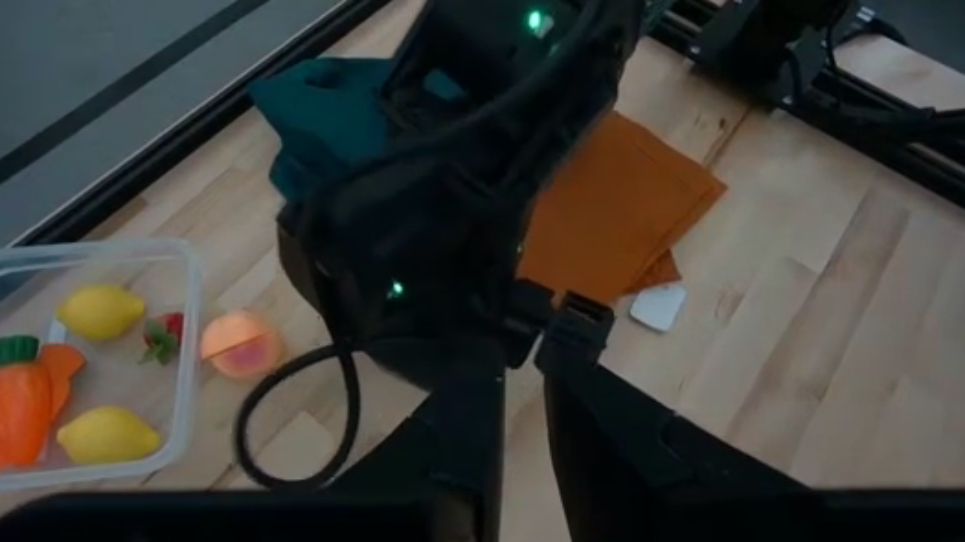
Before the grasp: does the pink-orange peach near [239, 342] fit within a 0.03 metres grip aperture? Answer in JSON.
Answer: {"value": false}
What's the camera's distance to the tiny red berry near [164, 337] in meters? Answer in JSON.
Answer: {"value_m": 0.462}
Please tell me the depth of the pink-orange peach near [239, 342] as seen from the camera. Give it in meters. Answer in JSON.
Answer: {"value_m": 0.434}
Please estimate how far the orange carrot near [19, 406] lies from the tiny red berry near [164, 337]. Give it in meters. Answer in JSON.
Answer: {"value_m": 0.101}
